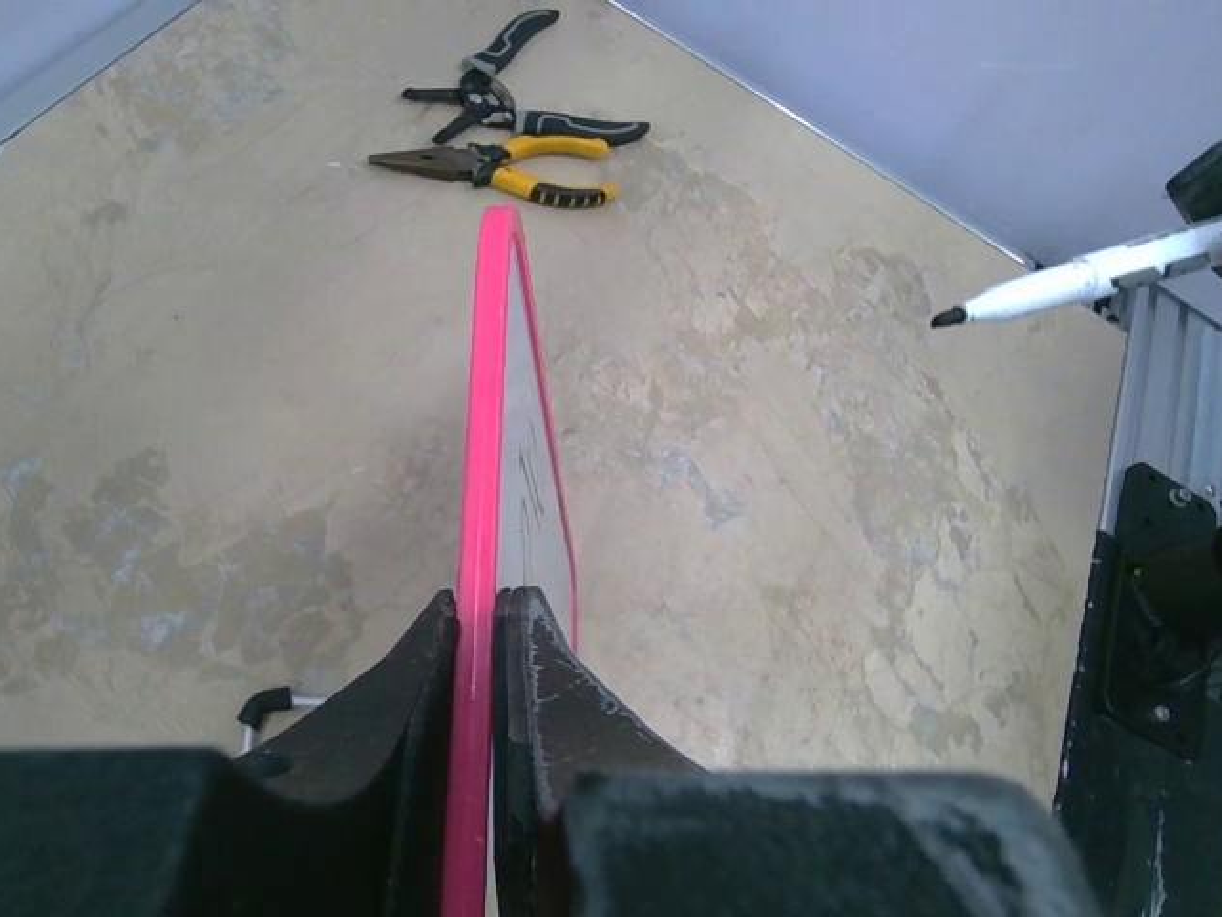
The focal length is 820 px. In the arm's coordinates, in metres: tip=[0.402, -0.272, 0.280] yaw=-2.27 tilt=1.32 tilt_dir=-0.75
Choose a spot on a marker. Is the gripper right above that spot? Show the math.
Marker: at (1188, 249)
Spot straight below the gripper: (491, 600)
Gap right in the image ≈ 0.137 m
Gap up in the image ≈ 0.072 m
Image right, in the arm's axes = (cos(yaw), sin(yaw)) = (cos(-2.27), sin(-2.27)) = (-0.644, -0.765)
Image up, in the arm's axes = (-sin(yaw), cos(yaw)) = (0.765, -0.644)
Move = gap right × image right + gap up × image up = 0.137 × (-0.644, -0.765) + 0.072 × (0.765, -0.644) = (-0.033, -0.151) m
New position = tip + move = (0.402, -0.272) + (-0.033, -0.151) = (0.369, -0.423) m
Distance to move = √((-0.033)² + (-0.151)²) = 0.155 m
Lined up (within 0.02 m)? 0.155 ≥ 0.02, so no
